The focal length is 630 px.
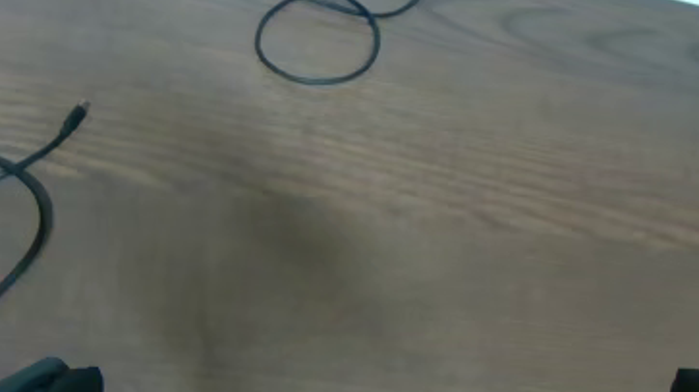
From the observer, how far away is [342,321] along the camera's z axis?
450 mm

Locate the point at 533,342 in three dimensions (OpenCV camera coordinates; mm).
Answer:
(141, 112, 474)

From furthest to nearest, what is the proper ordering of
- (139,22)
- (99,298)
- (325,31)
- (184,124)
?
(325,31) → (139,22) → (184,124) → (99,298)

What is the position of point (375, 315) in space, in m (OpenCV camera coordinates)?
(0.020, 0.086, 0.458)

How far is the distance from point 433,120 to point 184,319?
10.69 inches

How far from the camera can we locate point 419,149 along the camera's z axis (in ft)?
1.771

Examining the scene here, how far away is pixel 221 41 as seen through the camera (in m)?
0.550

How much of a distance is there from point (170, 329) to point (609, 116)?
454 millimetres

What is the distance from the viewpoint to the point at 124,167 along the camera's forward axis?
472mm

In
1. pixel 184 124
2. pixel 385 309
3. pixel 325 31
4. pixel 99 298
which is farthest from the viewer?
pixel 325 31

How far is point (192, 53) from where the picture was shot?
53.7cm

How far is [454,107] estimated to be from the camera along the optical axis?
0.573m

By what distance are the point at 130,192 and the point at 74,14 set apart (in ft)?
0.580

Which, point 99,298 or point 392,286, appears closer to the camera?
point 99,298

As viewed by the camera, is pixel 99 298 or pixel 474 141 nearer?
pixel 99 298

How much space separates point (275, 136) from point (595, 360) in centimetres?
30.9

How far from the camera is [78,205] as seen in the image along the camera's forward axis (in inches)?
17.73

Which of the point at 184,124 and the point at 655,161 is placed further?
the point at 655,161

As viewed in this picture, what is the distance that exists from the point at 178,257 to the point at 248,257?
4.8 cm

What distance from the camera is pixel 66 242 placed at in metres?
0.436

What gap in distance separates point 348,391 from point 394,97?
0.261 metres

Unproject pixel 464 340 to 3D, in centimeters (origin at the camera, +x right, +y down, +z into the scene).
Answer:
(8.5, 10.7, 46.3)

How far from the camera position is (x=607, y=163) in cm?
58.1
